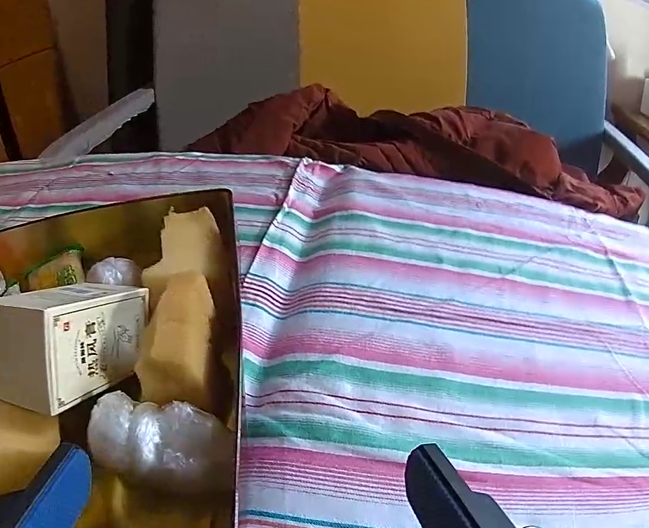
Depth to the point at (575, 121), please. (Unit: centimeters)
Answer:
86.9 centimeters, roughly.
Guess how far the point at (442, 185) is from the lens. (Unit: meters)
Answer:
0.477 meters.
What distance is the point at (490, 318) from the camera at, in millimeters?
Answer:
Somewhere near 305 millimeters.
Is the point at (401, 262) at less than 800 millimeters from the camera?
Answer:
Yep
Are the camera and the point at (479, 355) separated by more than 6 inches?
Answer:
Yep
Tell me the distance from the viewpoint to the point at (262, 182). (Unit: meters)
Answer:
The depth is 0.463 meters.
